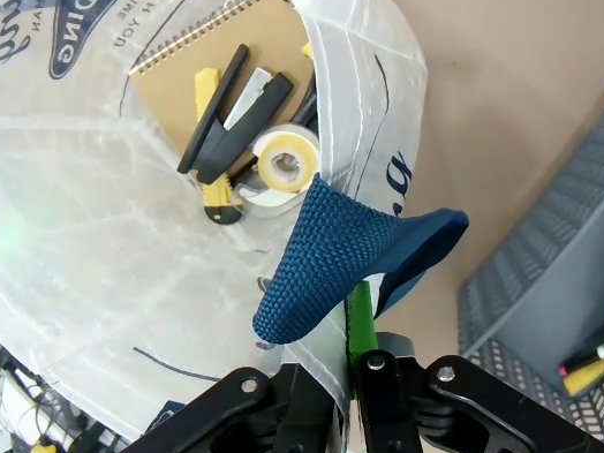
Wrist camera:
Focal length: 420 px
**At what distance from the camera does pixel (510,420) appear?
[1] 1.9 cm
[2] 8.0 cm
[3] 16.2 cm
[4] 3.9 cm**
[2]

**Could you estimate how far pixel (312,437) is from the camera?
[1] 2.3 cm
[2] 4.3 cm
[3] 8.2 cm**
[3]

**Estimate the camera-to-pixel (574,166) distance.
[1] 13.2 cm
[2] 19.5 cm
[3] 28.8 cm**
[3]

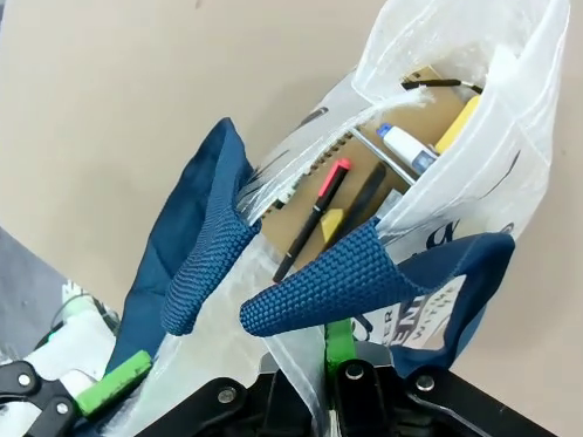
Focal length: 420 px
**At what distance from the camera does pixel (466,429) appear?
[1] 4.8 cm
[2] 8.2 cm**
[2]

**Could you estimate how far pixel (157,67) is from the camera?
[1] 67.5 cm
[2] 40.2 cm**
[2]

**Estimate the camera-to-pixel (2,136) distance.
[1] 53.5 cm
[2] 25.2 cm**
[1]

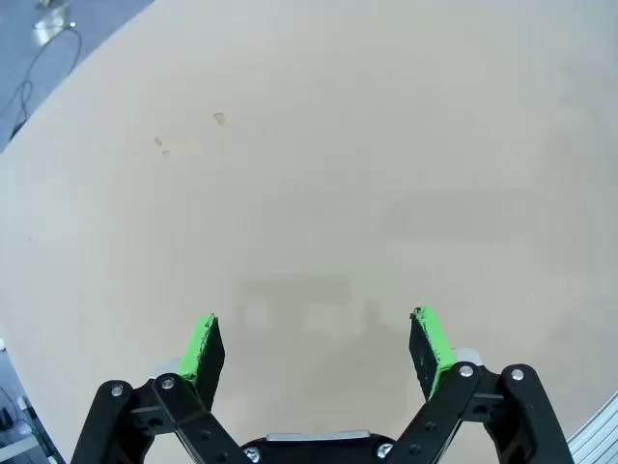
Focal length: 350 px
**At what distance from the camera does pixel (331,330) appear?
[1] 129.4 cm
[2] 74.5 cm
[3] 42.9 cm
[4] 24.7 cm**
[4]

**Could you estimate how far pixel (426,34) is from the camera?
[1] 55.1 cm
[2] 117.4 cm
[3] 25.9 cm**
[3]

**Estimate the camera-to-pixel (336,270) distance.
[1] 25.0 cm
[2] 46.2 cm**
[1]

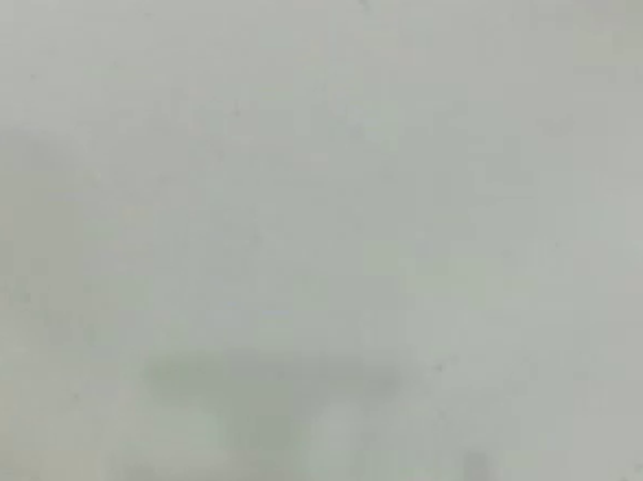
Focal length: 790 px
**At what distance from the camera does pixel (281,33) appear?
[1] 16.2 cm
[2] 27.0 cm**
[2]

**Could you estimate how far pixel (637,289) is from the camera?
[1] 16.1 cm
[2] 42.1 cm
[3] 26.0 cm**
[3]

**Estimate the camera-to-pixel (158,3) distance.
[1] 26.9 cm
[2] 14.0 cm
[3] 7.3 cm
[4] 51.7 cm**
[1]

